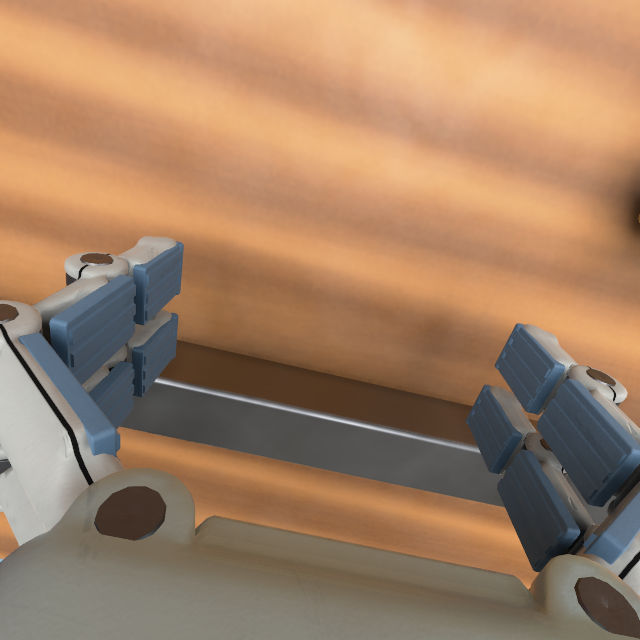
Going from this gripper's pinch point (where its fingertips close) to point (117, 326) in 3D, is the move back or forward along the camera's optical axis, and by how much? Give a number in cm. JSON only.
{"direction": "back", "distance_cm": 4.9}

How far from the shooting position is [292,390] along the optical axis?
0.186 metres

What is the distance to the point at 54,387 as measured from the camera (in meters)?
0.064

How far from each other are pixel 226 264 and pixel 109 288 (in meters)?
0.090

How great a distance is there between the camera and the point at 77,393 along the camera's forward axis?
0.064 meters

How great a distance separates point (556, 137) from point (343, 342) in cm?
12.4

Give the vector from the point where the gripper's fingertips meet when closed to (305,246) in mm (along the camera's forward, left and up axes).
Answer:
(29, 13, 41)

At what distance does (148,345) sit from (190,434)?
76 mm

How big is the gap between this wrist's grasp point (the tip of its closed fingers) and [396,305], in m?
0.052

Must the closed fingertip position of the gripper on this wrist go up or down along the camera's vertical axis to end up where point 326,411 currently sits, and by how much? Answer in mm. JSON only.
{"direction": "down", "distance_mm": 34}

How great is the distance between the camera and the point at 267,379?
18.9cm

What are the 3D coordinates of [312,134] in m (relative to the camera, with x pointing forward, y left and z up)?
(0.157, 0.003, 0.074)

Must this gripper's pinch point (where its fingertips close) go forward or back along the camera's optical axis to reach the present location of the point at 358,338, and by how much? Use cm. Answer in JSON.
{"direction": "forward", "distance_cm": 4.9}

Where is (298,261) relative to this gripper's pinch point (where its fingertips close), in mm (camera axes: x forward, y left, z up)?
(32, 17, 34)

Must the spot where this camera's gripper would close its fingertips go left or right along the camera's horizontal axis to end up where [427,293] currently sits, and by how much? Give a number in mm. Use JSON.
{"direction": "right", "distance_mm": 44}

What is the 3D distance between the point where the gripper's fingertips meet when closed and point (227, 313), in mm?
71

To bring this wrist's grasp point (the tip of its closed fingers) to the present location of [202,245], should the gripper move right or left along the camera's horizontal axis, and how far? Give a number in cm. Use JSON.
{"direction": "left", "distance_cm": 6.1}

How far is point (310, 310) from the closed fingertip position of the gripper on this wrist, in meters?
0.046

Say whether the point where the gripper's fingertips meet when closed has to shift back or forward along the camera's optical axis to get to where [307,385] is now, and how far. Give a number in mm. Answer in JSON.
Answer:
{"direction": "forward", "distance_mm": 44}

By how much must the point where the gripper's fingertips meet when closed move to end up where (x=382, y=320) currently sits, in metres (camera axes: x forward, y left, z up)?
(0.044, -0.024, 0.007)
